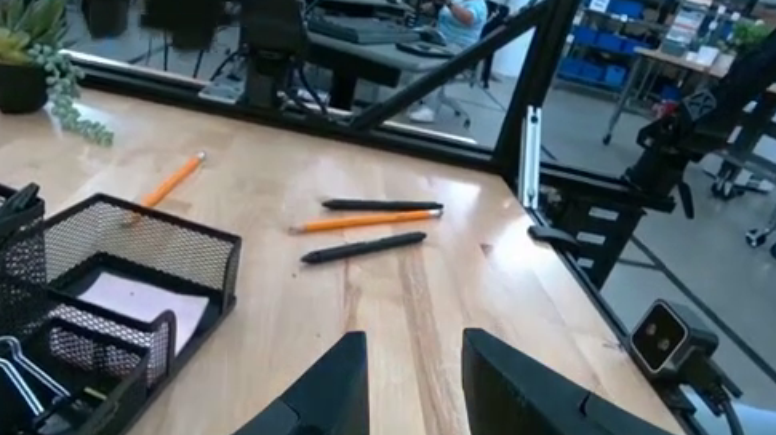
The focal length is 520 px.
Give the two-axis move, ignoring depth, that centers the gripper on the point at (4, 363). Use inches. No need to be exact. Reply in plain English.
Lining the jaws up with the point at (4, 363) requires a translation of 6 inches to the left and 2 inches down.
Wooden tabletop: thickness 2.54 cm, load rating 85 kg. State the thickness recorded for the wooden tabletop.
The wooden tabletop's recorded thickness is 2.54 cm.
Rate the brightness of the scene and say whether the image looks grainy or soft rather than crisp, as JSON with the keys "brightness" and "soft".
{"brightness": "bright", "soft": true}
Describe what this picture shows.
A robot gripper reaches over a light wooden table with orange pencils, black pens, a black mesh desk organizer and a plant, with a workshop or office space in the background.
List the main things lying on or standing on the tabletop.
Pencils, black pens, mesh organizer, potted plant
